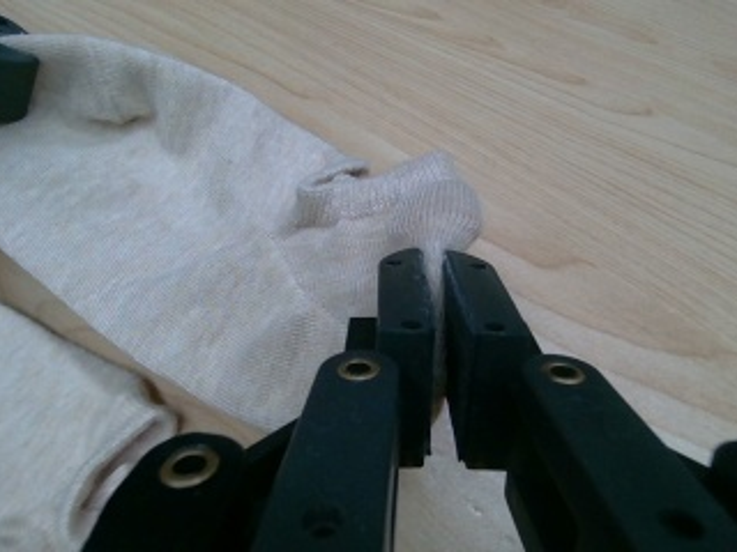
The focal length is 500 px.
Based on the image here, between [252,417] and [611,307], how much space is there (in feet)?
0.388

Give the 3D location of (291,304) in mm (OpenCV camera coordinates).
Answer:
(-16, 6, 107)

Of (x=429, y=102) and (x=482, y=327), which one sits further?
(x=429, y=102)

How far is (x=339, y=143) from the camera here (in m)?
0.202

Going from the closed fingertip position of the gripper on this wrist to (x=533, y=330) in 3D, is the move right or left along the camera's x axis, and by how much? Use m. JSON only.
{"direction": "right", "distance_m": 0.037}

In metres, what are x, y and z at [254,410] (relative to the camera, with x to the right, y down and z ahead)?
(-0.022, 0.026, 0.098)

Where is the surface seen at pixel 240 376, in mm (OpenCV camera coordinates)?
(-25, 20, 101)

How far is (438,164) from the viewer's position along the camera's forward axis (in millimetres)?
119

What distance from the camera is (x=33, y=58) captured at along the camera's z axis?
5.38 inches

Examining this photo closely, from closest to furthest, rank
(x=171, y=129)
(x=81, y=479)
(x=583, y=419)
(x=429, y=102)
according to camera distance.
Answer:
(x=583, y=419) < (x=81, y=479) < (x=171, y=129) < (x=429, y=102)

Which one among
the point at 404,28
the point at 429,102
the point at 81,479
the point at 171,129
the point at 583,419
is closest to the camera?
the point at 583,419

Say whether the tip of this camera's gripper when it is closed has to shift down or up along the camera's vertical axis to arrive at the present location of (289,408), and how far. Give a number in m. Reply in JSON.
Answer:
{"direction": "down", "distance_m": 0.019}

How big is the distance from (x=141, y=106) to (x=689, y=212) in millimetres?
196

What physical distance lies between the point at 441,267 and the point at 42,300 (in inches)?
5.09

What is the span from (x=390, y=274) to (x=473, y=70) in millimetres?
175

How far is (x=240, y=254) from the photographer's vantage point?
0.401 ft

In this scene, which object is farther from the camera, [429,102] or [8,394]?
[429,102]

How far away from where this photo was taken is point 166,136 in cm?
15.8

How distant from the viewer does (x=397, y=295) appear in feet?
0.280

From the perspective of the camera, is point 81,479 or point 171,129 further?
point 171,129

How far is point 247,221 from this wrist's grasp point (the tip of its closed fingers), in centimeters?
5.3

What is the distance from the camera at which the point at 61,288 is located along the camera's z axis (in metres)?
0.123

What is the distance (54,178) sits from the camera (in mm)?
147

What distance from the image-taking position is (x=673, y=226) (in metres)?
0.178

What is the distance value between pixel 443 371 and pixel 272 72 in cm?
18.6

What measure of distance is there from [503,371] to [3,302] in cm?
15.9

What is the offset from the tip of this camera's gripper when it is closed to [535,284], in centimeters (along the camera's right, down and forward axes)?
(4.1, -0.4, 5.1)
